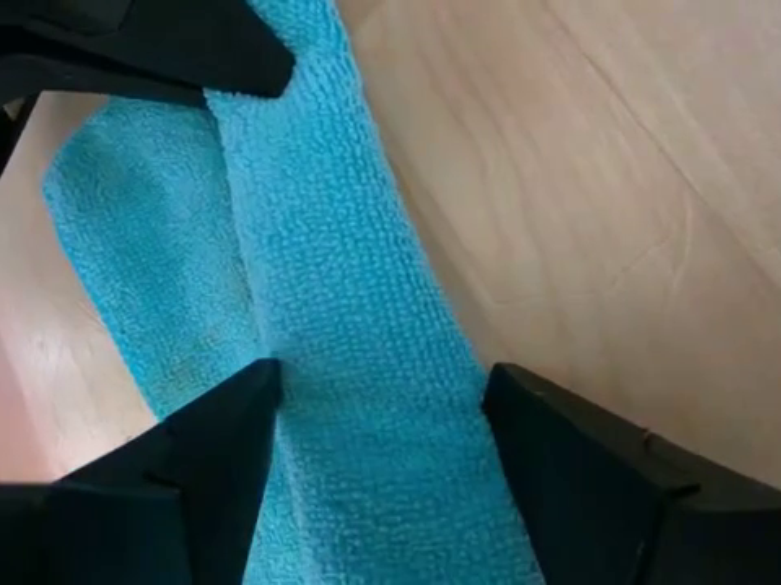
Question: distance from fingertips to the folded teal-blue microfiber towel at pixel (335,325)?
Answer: 1.7 cm

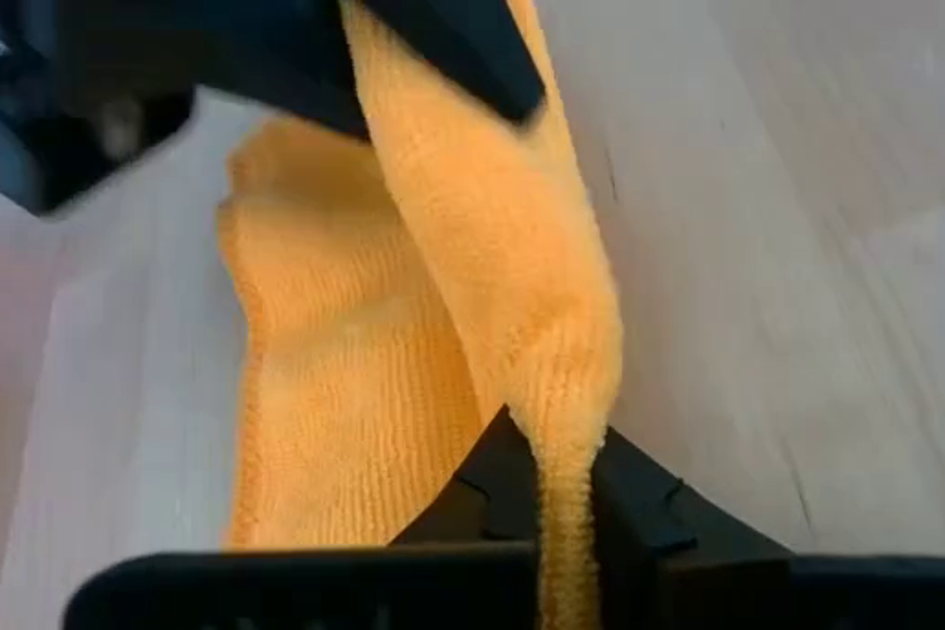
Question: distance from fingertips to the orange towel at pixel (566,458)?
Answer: 2.6 cm

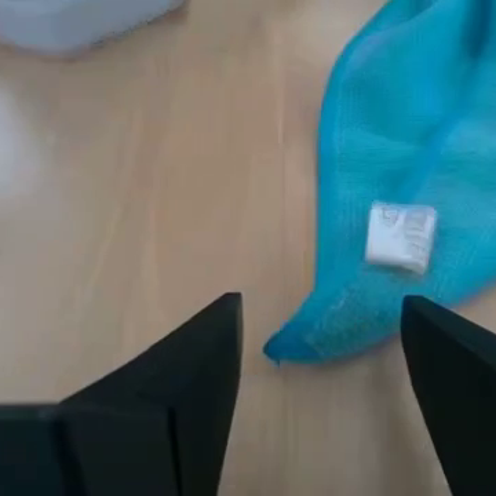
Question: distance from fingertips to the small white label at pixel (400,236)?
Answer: 3.1 cm

